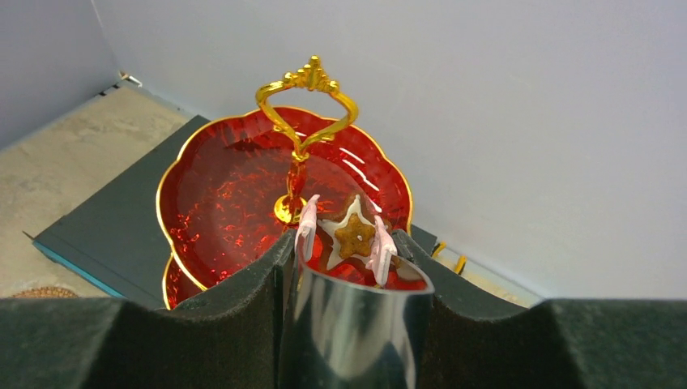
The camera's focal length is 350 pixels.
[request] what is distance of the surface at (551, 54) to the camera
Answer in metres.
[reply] Approximately 0.351 m.
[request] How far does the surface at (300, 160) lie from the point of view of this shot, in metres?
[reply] It's 0.202 m away.
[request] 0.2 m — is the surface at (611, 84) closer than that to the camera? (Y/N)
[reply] N
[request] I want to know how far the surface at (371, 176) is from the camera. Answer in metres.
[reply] Somewhere near 0.260 m.
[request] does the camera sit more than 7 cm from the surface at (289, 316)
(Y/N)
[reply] Y
